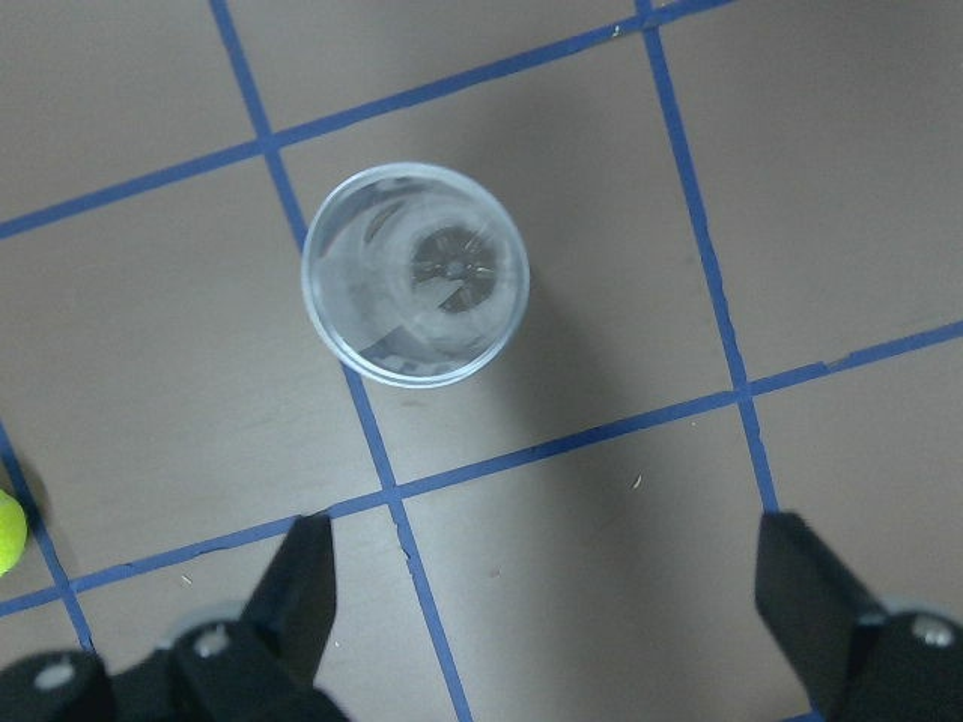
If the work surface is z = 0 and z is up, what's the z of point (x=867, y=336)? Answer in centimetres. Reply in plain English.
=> It's 0.0 cm up.
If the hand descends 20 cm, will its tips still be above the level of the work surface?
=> yes
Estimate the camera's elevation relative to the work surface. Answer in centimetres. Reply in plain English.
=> It's 45.0 cm up.
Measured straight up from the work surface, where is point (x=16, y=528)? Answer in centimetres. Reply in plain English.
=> It's 2.6 cm up.
